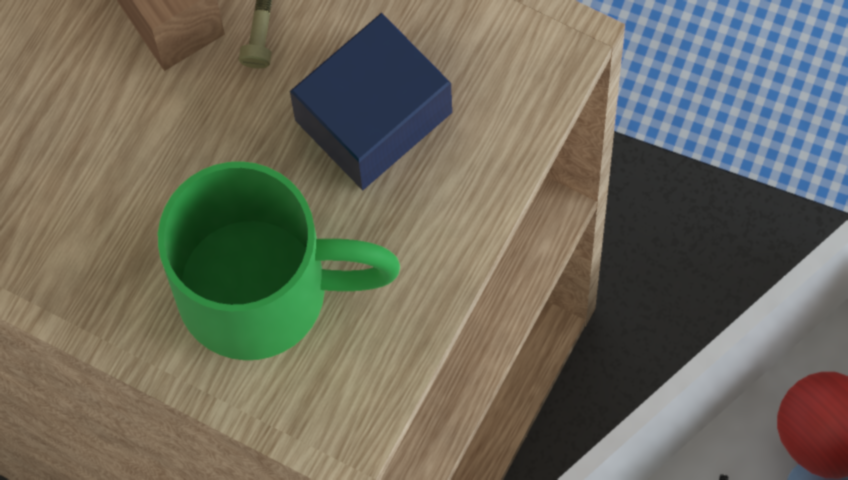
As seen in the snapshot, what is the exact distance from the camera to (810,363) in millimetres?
1928

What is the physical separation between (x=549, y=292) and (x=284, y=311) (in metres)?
0.337

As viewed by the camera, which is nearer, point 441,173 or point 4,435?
point 441,173

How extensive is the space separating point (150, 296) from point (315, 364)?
0.084 m

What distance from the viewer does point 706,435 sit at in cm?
191.6

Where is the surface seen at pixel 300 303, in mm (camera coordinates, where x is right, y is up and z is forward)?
(-55, -29, 1397)

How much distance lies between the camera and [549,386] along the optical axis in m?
1.917

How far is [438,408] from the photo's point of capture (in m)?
1.673

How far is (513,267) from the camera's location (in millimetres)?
1696

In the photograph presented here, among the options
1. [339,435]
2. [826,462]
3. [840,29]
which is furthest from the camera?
[840,29]

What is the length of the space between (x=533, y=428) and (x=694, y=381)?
190 mm

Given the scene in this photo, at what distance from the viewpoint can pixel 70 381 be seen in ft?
4.942

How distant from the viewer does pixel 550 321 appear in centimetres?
193.0

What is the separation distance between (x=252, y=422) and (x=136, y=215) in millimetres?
116

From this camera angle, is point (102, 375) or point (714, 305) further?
point (714, 305)

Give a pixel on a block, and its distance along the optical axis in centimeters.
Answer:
[372, 101], 143.3 centimeters

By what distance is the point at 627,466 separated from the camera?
1.815 metres

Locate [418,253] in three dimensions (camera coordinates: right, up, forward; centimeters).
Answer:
(-0.3, -0.6, 145.5)
